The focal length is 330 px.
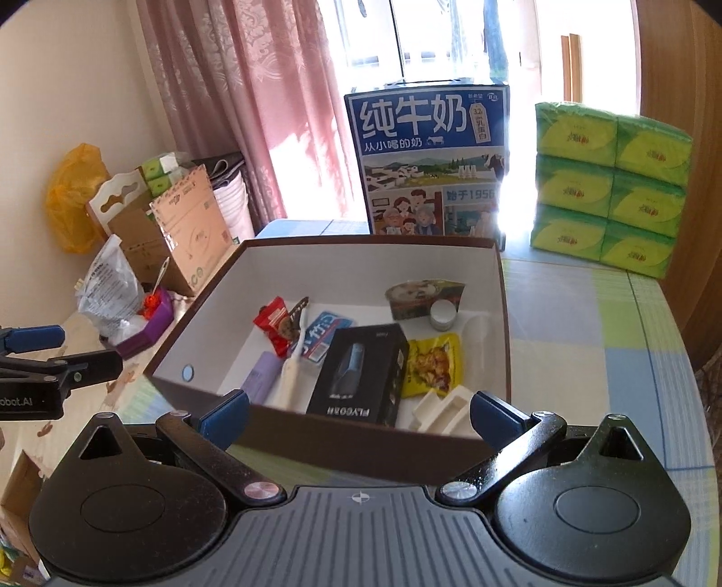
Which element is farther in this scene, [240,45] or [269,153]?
[269,153]

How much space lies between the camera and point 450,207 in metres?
0.482

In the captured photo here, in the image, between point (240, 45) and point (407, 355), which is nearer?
point (407, 355)

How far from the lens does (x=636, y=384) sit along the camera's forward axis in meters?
0.301

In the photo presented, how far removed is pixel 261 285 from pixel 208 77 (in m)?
1.493

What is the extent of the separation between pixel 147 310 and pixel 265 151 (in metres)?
0.927

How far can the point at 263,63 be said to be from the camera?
114.5 cm

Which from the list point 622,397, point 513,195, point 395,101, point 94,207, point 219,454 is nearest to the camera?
point 219,454

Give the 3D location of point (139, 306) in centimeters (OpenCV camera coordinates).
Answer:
(-78.1, -2.0, 101.0)

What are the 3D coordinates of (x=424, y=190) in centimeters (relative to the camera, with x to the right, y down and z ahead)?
(9.4, -17.8, 46.7)

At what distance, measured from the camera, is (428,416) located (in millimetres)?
314

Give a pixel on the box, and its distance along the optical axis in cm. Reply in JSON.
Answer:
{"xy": [343, 445], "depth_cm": 25.3}

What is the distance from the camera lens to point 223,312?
0.419 meters

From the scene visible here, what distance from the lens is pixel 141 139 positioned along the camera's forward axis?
146.4 cm

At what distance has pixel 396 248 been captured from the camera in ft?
1.324

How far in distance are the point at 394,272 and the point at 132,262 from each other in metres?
1.135

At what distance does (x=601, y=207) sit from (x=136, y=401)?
2.526 ft

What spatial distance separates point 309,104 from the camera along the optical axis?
4.105 feet
